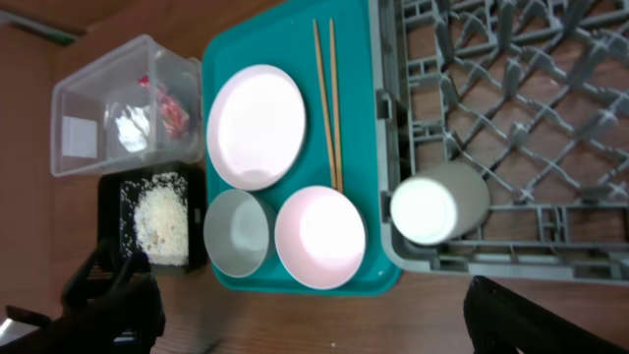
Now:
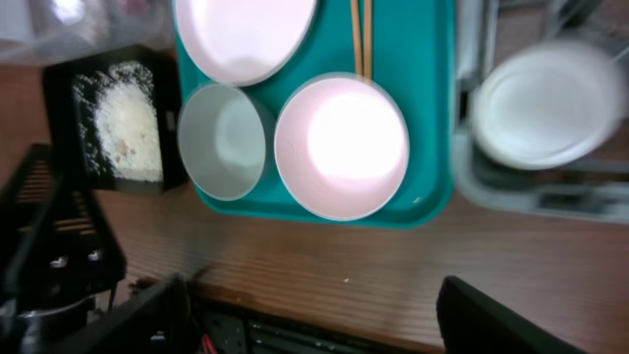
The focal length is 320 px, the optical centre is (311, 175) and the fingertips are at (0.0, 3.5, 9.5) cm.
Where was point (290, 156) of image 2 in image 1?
[287, 242]
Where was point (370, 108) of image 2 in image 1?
[340, 208]
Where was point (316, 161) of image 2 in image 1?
[306, 246]
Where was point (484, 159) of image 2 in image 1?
[406, 239]
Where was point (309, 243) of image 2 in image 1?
[302, 313]
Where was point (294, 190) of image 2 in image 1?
[290, 268]
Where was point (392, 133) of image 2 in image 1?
[356, 225]
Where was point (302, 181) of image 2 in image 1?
[296, 261]
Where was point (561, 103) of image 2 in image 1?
[430, 206]
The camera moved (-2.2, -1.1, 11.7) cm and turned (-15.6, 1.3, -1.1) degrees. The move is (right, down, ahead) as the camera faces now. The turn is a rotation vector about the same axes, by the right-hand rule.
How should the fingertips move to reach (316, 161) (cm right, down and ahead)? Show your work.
Same point in image 1: (306, 246)
Lens distortion: small
With the camera's turn undone = (306, 246) rotated by (15.6, -1.3, 1.1) degrees = (298, 158)
Shift in x = 298 - 316 = -18 px
Pixels from centre = 298 - 311 = -13 px
Depth = (focal length × move right - pixels from centre × move ahead) / shift = (320 × (-2.2) - (-13) × 11.7) / (-18) = (-704 - (-152.1)) / (-18) = -551.9 / (-18) = 30.7 cm
Right of the camera = (x - centre x) × depth / focal length = (316 - 311) × 30.7 / 320 = 0.5 cm
Down from the camera = (y - centre y) × depth / focal length = (161 - 175) × 30.7 / 320 = -1.3 cm
Offset = (right, down, depth) - fingertips = (0.5, -1.3, 30.7) - (0.0, 3.5, 9.5) = (0.5, -4.8, 21.2) cm
Is that point where the fingertips would close? no
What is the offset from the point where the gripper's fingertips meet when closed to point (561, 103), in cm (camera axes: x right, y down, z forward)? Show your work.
Same point in image 1: (430, 206)
Lens distortion: small
With the camera's turn undone = (430, 206) rotated by (15.6, -1.3, 1.1) degrees = (423, 121)
Shift in x = 423 - 561 = -138 px
Pixels from centre = 423 - 311 = 112 px
Depth = (focal length × move right - pixels from centre × move ahead) / shift = (320 × (-2.2) - 112 × 11.7) / (-138) = (-704 - 1310.4) / (-138) = -2014.4 / (-138) = 14.6 cm
Right of the camera ≈ 11.6 cm
Down from the camera ≈ -3.3 cm
Offset = (right, down, depth) - fingertips = (11.6, -3.3, 14.6) - (0.0, 3.5, 9.5) = (11.6, -6.8, 5.1) cm
Is that point where the fingertips would close? no
